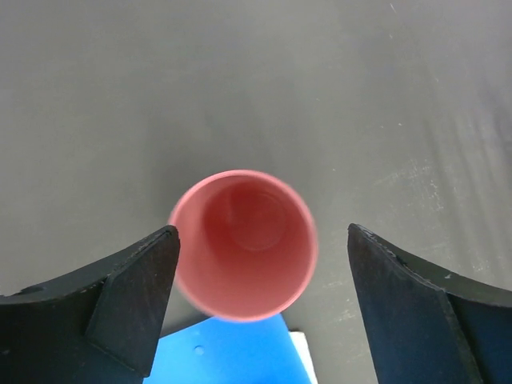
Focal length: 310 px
**Lateral offset direction of the pink cup seen at (246, 227) relative to the TCP: left or right?**
left

**How far must the jaws travel forward to reach the level of the pink cup seen at (246, 227)? No need to be exact.**
6 cm

